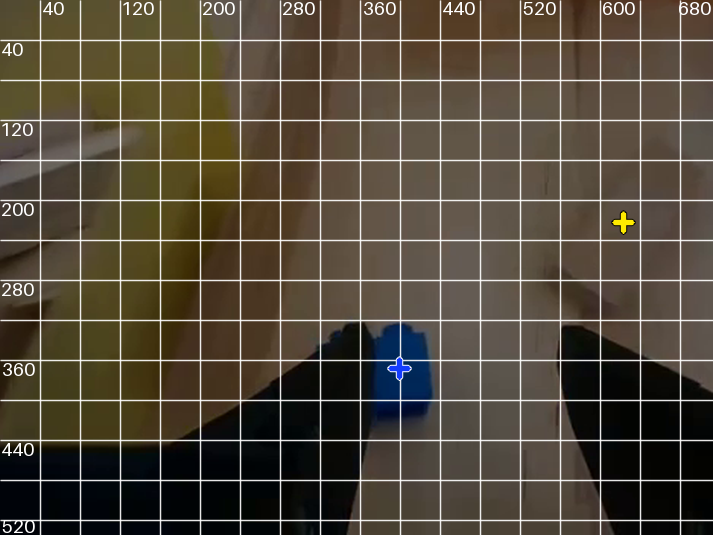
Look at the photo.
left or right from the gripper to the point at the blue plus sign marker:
left
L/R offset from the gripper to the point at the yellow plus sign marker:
right: 0.063 meters
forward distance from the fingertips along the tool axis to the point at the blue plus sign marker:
0.024 meters
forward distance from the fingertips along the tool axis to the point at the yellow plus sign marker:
0.084 meters
